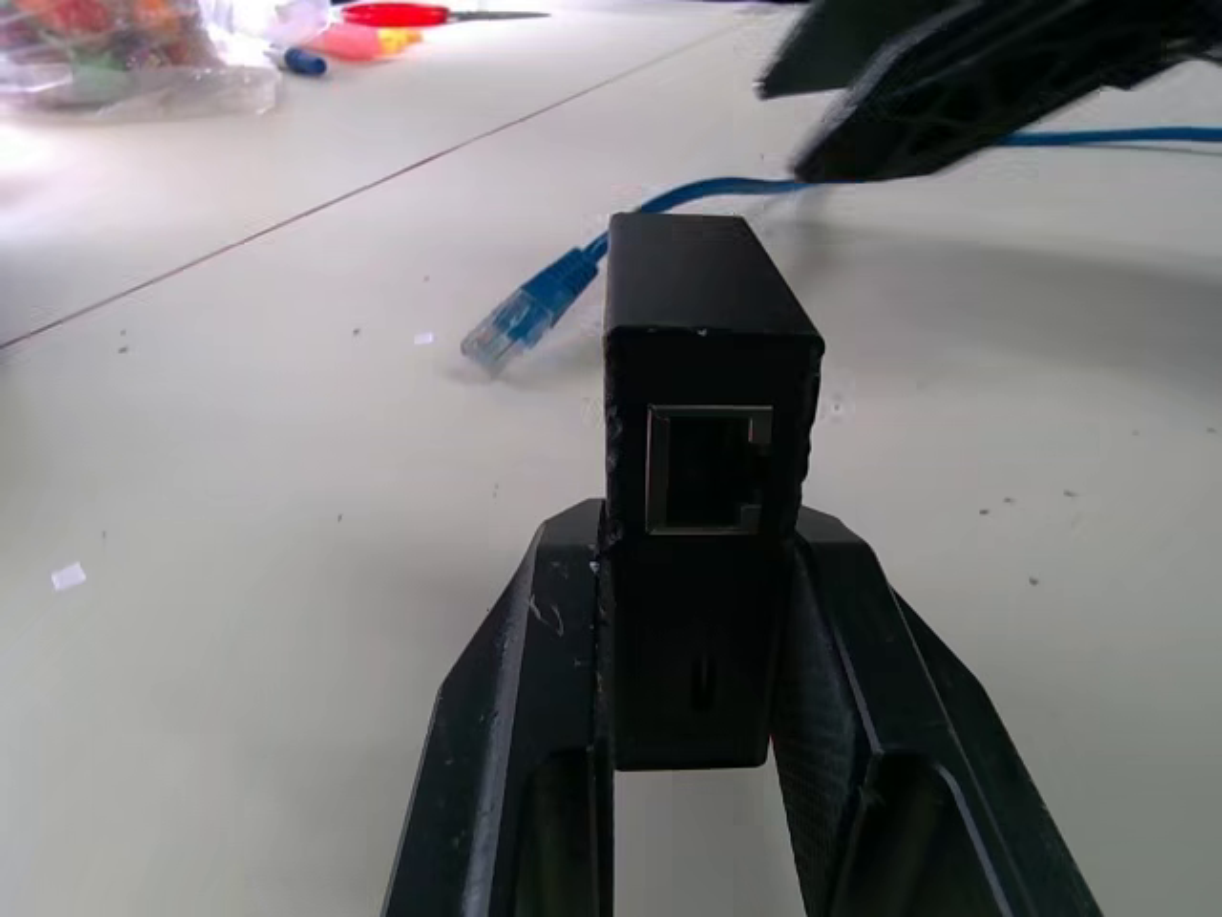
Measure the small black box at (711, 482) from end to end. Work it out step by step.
Physical span ≈ 6.9 cm
Edge pixels: (706, 766), (716, 218)
Apparent span = √((716 - 706)² + (766 - 218)²) = 548 px
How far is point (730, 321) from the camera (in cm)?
7.2
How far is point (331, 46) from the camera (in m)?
0.487
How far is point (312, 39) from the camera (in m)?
0.485
